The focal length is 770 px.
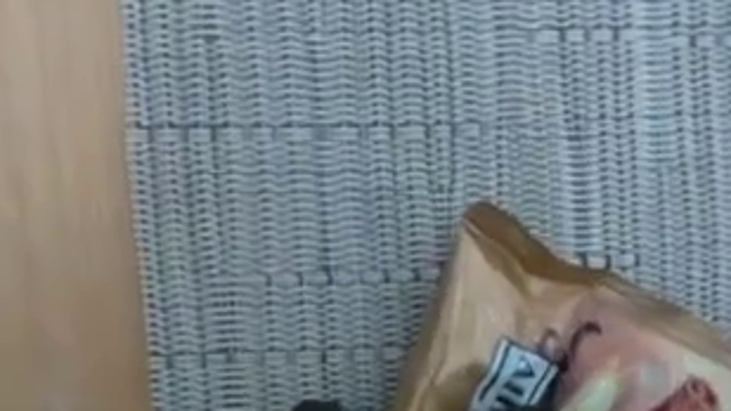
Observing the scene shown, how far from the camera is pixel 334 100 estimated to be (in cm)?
11.7

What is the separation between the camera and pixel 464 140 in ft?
0.39

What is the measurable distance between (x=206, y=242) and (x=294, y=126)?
0.071ft

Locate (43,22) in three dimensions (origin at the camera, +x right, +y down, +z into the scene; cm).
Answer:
(-4.6, -2.6, 11.1)

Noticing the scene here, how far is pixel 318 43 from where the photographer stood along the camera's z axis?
0.12m

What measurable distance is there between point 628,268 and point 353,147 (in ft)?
0.16

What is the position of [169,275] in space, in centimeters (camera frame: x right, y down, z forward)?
(-2.9, 1.0, 11.2)

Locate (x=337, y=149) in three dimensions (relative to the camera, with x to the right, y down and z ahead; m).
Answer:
(-0.004, -0.008, 0.117)

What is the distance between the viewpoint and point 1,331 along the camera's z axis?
10.8 cm

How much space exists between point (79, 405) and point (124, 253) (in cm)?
2.3

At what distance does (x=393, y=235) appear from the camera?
11.8cm

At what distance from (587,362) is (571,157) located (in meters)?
0.03

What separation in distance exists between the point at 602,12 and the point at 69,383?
0.10 meters

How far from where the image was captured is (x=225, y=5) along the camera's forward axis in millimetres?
114

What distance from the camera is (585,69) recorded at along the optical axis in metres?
0.12

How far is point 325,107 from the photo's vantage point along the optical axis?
0.382 ft

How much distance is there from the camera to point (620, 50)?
0.406 feet
